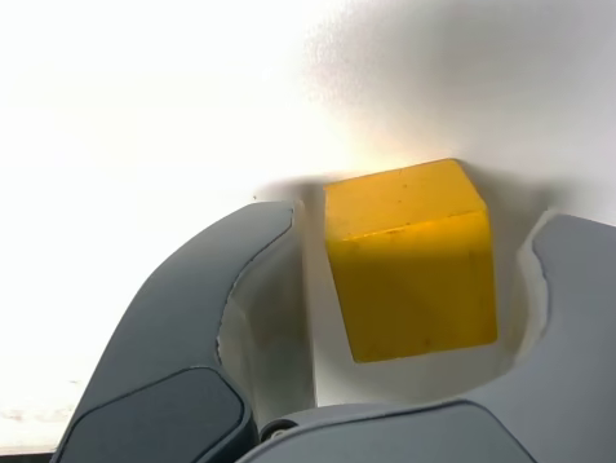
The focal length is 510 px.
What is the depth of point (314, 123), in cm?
15.0
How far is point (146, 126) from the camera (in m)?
0.15
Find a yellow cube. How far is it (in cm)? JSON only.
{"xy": [407, 229], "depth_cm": 11.9}
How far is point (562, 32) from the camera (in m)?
0.14
